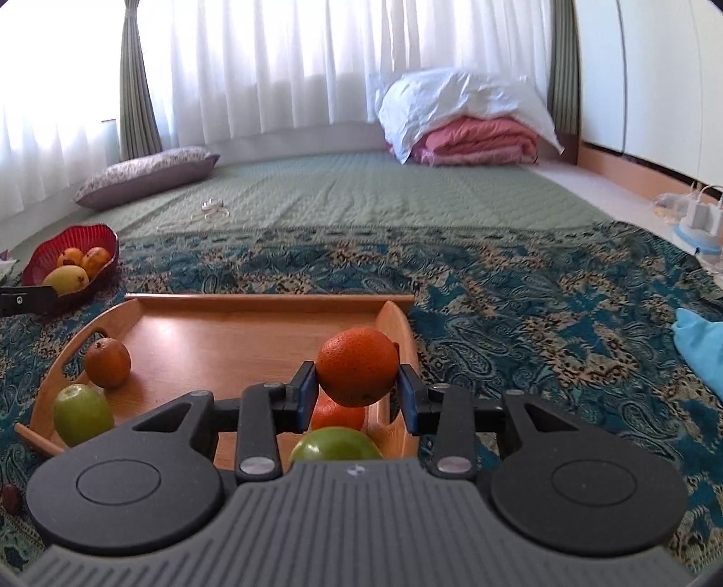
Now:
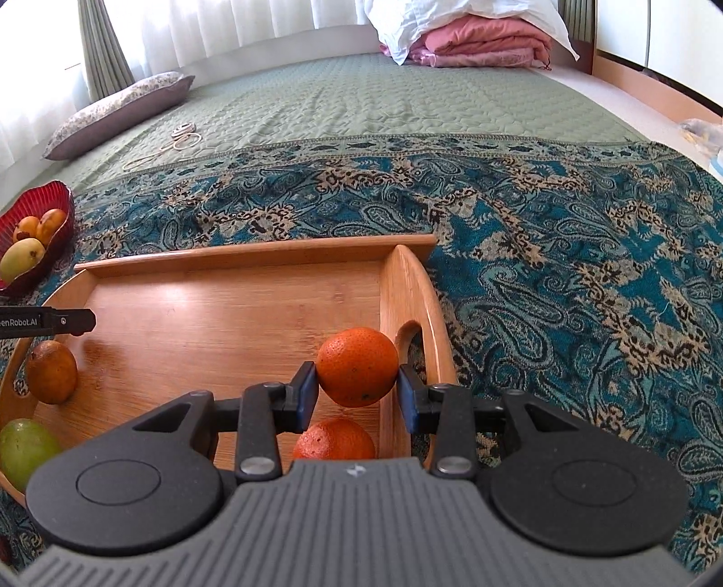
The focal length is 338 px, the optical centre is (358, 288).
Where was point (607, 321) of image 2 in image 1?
[543, 353]
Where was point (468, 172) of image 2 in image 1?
[446, 256]
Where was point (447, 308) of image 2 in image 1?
[420, 344]
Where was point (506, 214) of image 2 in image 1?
[473, 285]
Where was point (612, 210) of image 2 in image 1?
[564, 280]
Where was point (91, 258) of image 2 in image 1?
[137, 292]
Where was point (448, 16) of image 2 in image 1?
[446, 118]
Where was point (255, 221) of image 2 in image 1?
[281, 283]
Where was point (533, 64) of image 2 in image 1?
[522, 160]
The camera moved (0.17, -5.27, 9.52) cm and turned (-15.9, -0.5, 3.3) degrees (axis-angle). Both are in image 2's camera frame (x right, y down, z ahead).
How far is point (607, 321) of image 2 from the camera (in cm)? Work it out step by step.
Match in image 1: (543, 353)
Lens distortion: too large to triangulate
Estimated depth ≈ 19.7 cm
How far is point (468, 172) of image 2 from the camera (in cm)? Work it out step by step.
Match in image 1: (446, 256)
Lens distortion: too large to triangulate
Estimated depth ≈ 35.5 cm
